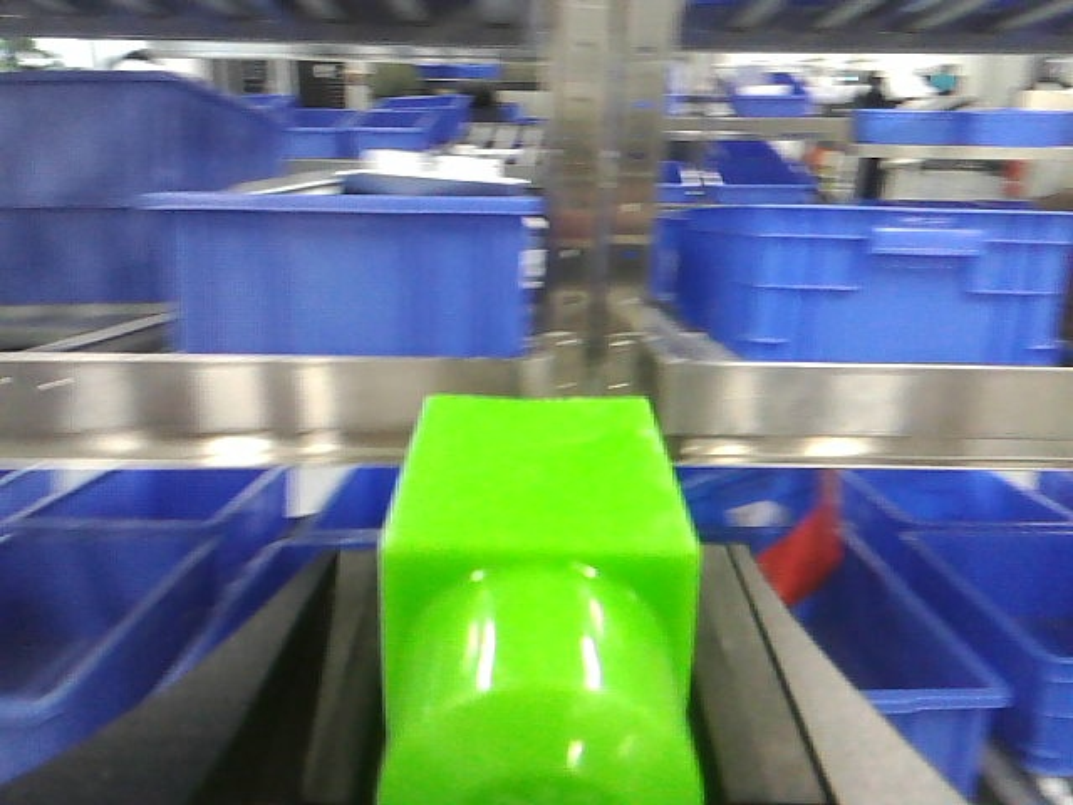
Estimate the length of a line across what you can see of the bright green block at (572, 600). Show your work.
Physical span ≈ 3.2 cm
Endpoints: (381, 600), (696, 600)
Apparent span = 696 - 381 = 315 px
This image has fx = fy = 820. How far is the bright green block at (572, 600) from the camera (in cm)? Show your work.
Depth = focal length · physical span / apparent span = 820 · 3.2 / 315 = 8.3 cm
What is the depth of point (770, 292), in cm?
81.3
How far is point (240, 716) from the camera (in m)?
0.076
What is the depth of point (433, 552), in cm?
8.4
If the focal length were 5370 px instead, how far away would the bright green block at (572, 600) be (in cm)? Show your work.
Depth = focal length · physical span / apparent span = 5370 · 3.2 / 315 = 54.6 cm
